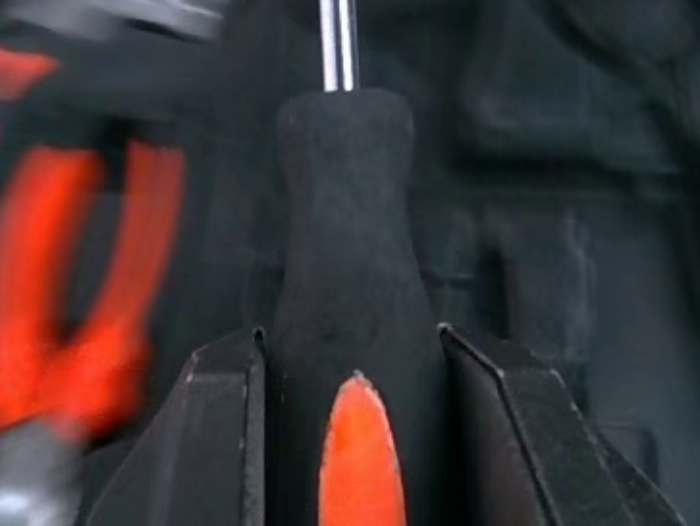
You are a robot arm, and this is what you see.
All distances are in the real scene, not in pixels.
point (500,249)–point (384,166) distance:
86 mm.
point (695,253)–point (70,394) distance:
148 mm.
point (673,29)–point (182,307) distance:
141 mm.
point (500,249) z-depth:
179 mm.
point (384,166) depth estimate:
99 mm.
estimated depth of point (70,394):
165 mm.
